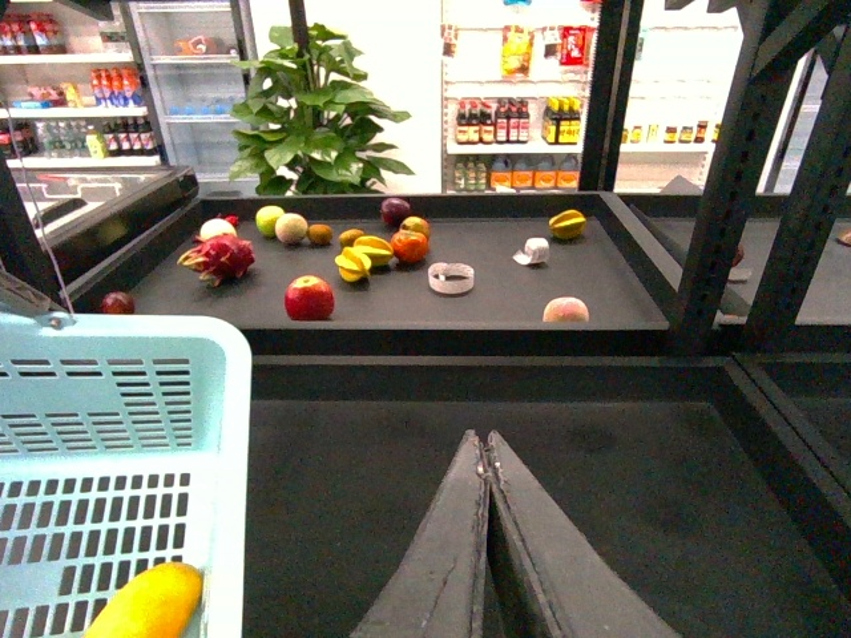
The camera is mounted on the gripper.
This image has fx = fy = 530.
Prompt: Before I do anything, I need to know how wide the red fruit at (222, 258) is.
Response: 126 millimeters.

Prompt: How far away does the red fruit at (222, 258) sit from the point where this was shot?
Response: 1137 millimeters.

